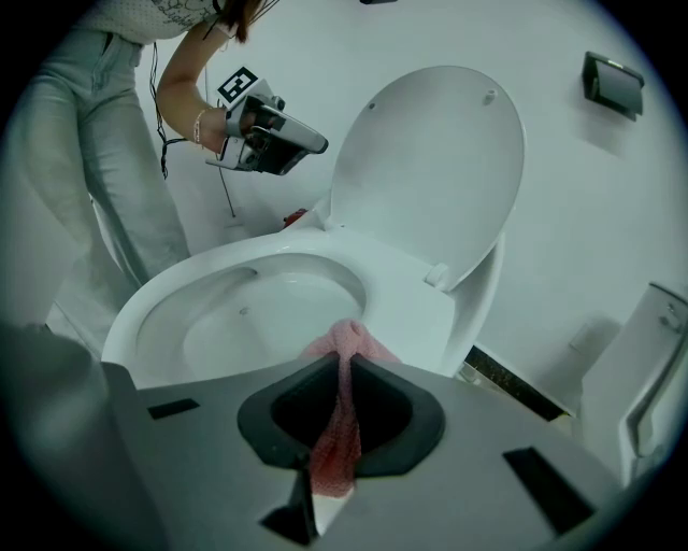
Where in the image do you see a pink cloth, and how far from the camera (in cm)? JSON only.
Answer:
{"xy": [347, 340], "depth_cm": 10.9}

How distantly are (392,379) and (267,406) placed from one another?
0.182 ft

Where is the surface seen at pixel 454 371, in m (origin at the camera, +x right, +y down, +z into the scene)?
(0.104, 0.092, 0.125)

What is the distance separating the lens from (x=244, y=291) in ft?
1.024

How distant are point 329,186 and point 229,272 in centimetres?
76.2

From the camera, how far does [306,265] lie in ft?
1.125

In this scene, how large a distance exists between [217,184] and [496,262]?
0.888 metres

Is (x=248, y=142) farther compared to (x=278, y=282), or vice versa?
(x=278, y=282)

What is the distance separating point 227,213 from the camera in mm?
607

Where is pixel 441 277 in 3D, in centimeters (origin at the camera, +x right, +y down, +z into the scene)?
(13.5, 0.3, 20.9)

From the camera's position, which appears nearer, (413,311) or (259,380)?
(259,380)

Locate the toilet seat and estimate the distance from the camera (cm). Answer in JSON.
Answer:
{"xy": [414, 313], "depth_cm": 16.0}

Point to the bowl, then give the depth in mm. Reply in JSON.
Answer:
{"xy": [253, 313], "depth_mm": 301}

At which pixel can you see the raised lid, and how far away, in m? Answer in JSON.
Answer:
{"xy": [430, 161], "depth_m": 0.224}

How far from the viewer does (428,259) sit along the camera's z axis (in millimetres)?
245

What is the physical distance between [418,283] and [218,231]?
2.650ft

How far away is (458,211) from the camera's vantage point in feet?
0.662

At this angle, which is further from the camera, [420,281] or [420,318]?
[420,281]

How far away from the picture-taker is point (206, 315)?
0.249 meters

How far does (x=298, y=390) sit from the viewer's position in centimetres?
6.2

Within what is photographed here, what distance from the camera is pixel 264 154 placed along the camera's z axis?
21.3 centimetres
